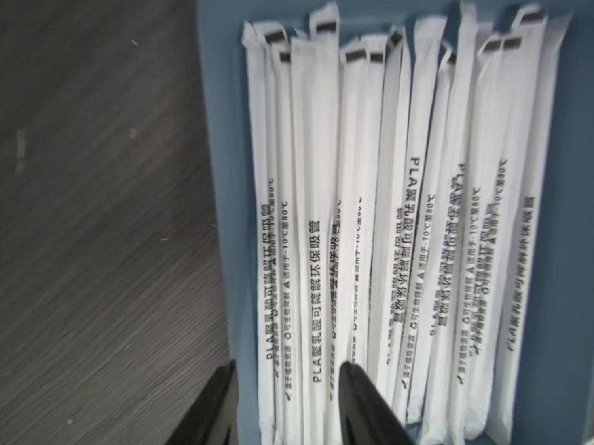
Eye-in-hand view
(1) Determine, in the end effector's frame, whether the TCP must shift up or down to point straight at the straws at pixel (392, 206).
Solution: Shift up.
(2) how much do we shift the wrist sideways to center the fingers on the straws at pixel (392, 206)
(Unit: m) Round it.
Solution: Should be 0.06 meters to the right.
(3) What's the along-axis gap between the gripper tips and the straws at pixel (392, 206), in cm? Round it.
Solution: Around 8 centimeters forward.
